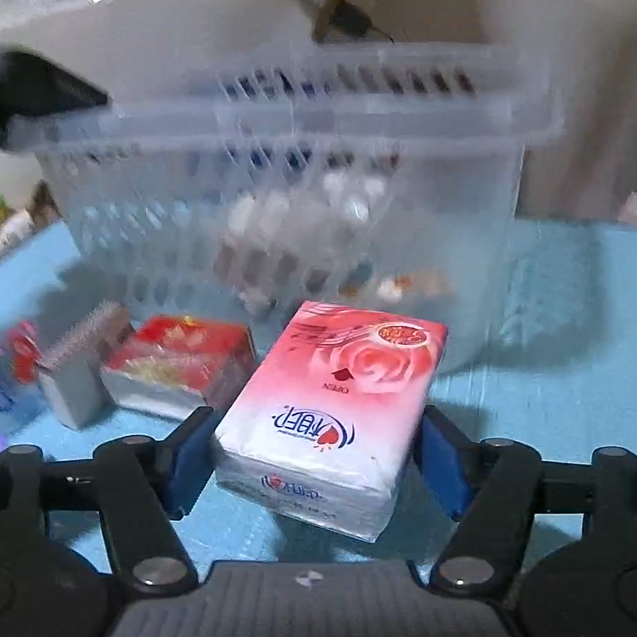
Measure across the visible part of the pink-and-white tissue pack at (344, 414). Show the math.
Physical size ≈ 4.1 cm
Edges: (247, 384), (413, 436)
Size in pixels = √((413 - 247)² + (436 - 384)²) = 174 px
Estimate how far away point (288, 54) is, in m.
0.33
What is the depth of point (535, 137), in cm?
15.0
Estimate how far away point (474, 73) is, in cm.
28.4
